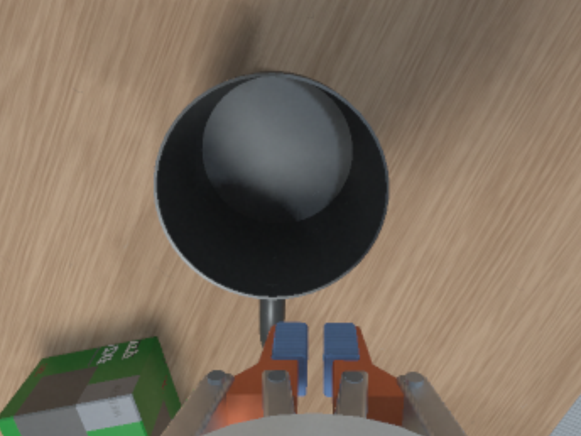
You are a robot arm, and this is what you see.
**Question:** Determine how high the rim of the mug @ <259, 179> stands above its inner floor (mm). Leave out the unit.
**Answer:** 65

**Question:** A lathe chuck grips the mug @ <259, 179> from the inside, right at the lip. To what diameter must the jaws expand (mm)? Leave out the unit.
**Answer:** 78

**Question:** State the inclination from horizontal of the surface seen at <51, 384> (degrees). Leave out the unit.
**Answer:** 90

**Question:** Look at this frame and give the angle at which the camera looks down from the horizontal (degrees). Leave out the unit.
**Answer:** 71

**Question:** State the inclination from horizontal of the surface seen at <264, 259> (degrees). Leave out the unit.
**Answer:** 86

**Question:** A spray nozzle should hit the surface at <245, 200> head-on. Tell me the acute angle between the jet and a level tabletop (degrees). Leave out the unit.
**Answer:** 90

